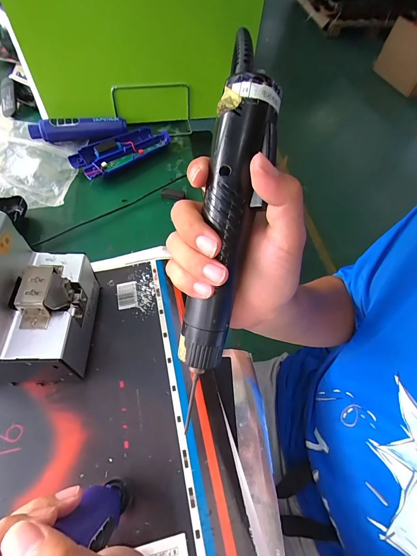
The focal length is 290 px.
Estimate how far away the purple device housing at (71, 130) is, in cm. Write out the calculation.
Endpoints: (28, 131), (126, 126)
True size ≈ 18.6 cm
Size in pixels = sqrt((126 - 28)^2 + (131 - 126)^2) = 98 px
Distance = focal length * true size / size in pixels = 290 * 18.6 / 98 = 55.0 cm
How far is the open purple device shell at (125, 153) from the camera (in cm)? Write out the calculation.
Endpoints: (73, 168), (170, 137)
True size ≈ 19.1 cm
Size in pixels = sqrt((170 - 73)^2 + (168 - 137)^2) = 102 px
Distance = focal length * true size / size in pixels = 290 * 19.1 / 102 = 54.3 cm
